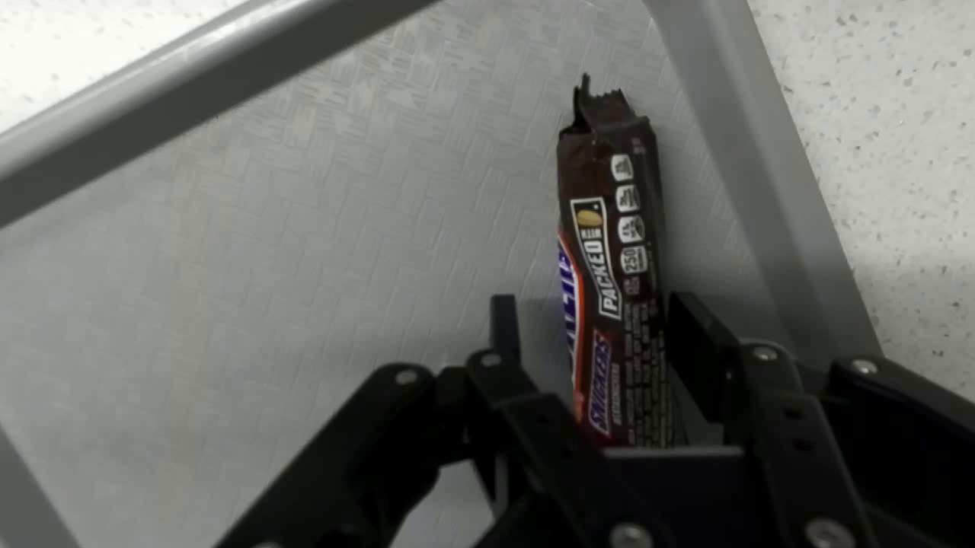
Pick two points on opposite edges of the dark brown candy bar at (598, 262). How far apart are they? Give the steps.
Real size ≈ 3.1 cm
Edges: (559, 264), (658, 259)
Size in pixels = sqrt((658 - 559)^2 + (264 - 259)^2) = 99 px
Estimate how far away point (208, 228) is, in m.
0.19
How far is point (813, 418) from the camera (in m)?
0.09
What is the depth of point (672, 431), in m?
0.17
